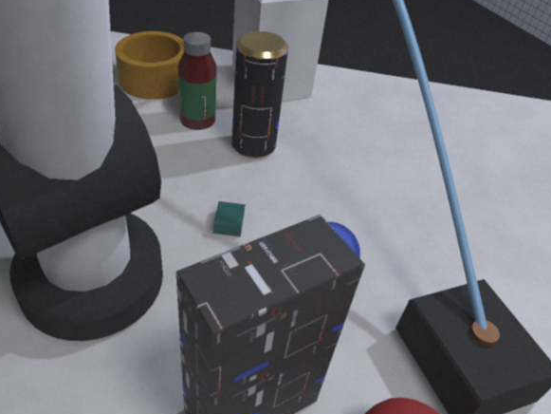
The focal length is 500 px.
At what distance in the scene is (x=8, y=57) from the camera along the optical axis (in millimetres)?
231

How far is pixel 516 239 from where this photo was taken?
0.533m

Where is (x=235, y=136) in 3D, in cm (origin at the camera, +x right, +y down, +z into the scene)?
(-4.6, -8.0, 56.9)

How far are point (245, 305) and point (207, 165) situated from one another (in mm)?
342

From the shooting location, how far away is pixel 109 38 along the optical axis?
272mm

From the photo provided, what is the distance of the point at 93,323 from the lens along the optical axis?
38.2 centimetres

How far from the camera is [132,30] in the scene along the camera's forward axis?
2.379 m

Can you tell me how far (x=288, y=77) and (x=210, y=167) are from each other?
0.172 meters

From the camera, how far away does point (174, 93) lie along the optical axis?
0.657 m

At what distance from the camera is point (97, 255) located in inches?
14.62

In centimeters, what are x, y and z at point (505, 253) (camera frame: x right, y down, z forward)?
(22.5, 4.5, 51.8)

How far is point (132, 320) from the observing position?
408mm

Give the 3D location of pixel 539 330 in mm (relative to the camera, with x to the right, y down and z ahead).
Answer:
(226, 106, 457)

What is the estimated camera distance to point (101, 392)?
0.373 metres
